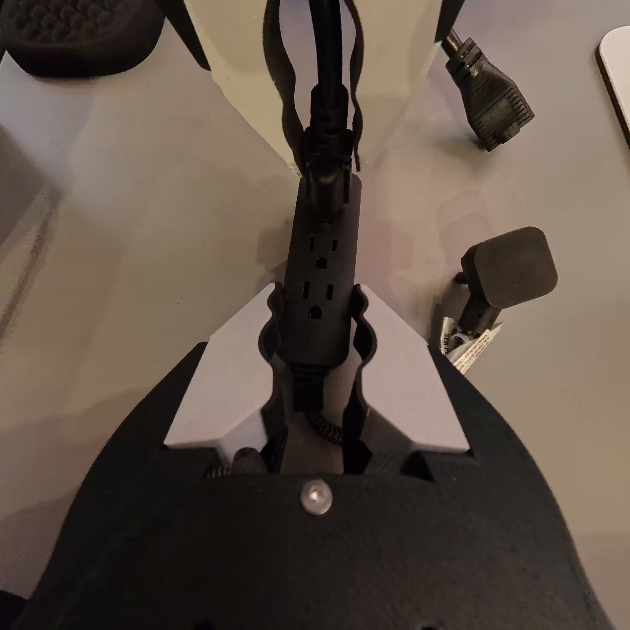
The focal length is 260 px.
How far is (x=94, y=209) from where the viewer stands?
0.19 m

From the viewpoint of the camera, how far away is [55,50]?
208 millimetres

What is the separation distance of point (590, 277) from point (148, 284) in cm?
28.0

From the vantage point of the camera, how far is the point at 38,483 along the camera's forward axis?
0.14 m

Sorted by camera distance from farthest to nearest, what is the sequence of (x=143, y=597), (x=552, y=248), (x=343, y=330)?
(x=552, y=248) > (x=343, y=330) > (x=143, y=597)

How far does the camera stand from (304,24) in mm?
231

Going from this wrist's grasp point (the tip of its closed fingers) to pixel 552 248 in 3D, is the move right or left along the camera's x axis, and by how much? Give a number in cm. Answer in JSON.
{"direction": "right", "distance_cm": 15.2}

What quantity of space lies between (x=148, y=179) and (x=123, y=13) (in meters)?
0.15

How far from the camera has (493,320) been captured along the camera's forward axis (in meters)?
0.13

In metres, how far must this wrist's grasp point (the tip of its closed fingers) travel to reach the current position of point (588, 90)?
0.27

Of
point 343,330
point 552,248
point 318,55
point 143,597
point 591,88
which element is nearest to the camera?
point 143,597

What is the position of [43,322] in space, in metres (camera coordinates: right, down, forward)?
(-0.171, 0.004, 0.167)

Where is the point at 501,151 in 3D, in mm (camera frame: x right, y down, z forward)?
(135, -118, 191)

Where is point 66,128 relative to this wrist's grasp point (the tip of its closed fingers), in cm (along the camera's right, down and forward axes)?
(-19.7, -13.2, 5.6)

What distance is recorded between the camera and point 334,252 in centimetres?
14.6

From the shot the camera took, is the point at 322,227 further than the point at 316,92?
Yes

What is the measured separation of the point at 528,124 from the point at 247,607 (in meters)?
0.29

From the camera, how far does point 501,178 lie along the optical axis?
0.18 metres

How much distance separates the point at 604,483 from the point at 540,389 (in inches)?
2.02

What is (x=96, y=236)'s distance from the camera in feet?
0.60

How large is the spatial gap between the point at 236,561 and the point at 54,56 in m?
0.36

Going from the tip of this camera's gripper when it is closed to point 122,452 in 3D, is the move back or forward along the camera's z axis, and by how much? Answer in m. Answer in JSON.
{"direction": "back", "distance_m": 0.093}

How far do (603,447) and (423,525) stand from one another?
0.17 m

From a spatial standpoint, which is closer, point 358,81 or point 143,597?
point 143,597

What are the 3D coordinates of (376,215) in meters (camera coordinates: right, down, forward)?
(0.042, -0.068, 0.181)

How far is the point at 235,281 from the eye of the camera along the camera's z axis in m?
0.17

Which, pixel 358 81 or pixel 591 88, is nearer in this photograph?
pixel 358 81
